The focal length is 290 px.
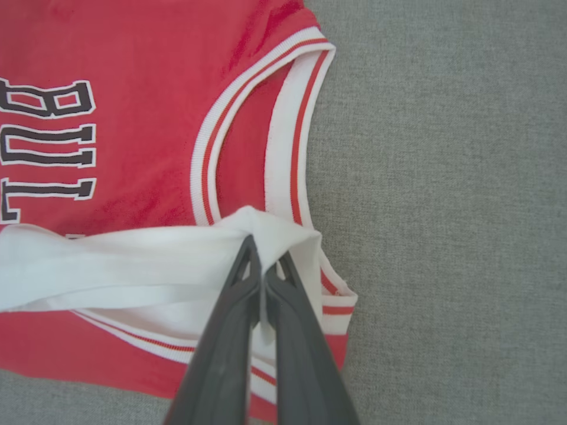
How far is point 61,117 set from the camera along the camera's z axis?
0.536ft

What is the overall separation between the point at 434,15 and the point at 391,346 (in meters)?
0.188

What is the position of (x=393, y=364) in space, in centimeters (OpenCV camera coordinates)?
(5.0, 7.0, 13.3)

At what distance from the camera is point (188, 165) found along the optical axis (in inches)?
5.91

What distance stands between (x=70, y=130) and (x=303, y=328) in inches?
6.98

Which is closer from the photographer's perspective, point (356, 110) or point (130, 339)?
point (130, 339)

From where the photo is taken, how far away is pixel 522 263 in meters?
0.139

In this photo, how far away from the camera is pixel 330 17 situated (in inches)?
6.83

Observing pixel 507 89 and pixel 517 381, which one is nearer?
pixel 517 381

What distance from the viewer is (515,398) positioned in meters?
0.130

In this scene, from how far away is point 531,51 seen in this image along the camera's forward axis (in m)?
0.163

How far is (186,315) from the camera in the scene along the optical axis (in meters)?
0.120

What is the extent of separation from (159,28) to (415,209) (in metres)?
0.181

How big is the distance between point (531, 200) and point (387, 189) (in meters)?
0.072

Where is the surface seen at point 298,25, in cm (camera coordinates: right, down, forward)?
(0.8, -10.5, 16.0)

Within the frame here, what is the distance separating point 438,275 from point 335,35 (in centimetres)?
14.4

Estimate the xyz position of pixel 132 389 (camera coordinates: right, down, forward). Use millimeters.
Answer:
(-72, 84, 132)

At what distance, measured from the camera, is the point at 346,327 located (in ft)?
0.418

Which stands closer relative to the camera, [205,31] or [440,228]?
[440,228]

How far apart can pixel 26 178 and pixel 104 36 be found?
0.330 ft

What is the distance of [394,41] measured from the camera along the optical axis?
16.6cm
